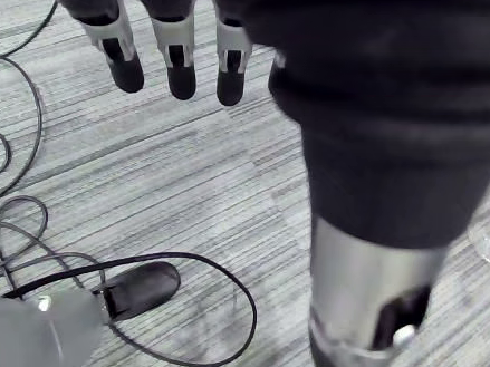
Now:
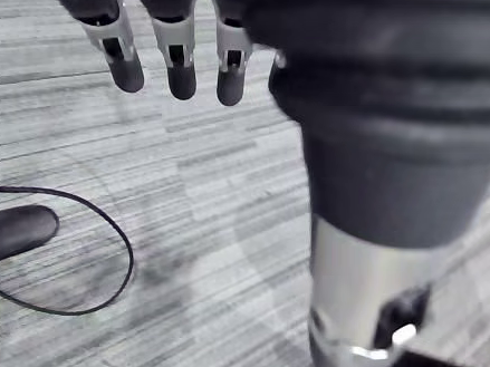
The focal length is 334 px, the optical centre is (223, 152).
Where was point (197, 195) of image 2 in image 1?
[297, 223]
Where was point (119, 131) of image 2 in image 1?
[212, 173]
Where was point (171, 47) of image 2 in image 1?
on the gripper
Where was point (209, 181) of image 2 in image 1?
[307, 206]
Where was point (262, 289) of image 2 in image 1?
hidden
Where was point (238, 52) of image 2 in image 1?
on the gripper
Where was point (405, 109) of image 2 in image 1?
on the gripper
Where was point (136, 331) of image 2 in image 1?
out of view
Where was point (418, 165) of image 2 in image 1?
on the gripper
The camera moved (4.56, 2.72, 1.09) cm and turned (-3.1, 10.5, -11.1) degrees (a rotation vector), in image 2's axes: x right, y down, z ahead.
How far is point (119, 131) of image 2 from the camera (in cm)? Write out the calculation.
Match in image 1: (212, 173)
Lens distortion: small
Without the rotation = (212, 173) rotated by (3.1, -10.5, 11.1) degrees = (148, 147)
Shift in x = 148 - 119 = 29 px
Pixels from centre = 148 - 223 = -75 px
Depth = (focal length * move right - pixels from centre * move ahead) / shift = (334 * 4.56 - (-75) * 1.09) / 29 = (1523.04 - (-81.75)) / 29 = 1604.79 / 29 = 55.3 cm
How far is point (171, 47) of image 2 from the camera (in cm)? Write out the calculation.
Match in image 1: it moves with the camera, so can't triangulate
Depth by eye ≈ 13.3 cm
